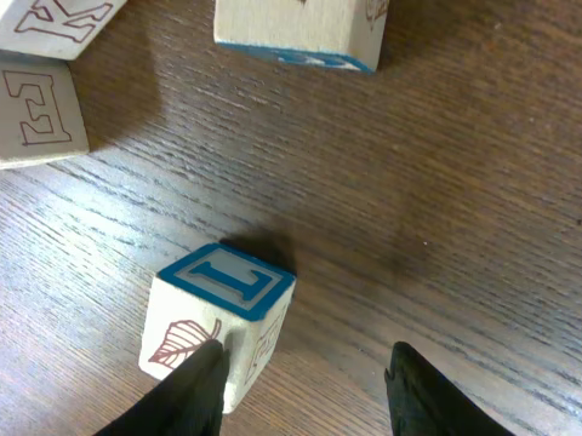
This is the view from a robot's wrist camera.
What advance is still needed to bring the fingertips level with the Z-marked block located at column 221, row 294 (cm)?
1.0 cm
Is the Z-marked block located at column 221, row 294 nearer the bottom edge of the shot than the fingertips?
No
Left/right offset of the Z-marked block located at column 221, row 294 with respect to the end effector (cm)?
Left: 2.1 cm
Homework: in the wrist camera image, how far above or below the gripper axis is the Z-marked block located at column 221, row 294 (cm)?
Up: 1.2 cm
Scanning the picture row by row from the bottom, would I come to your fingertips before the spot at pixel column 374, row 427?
No
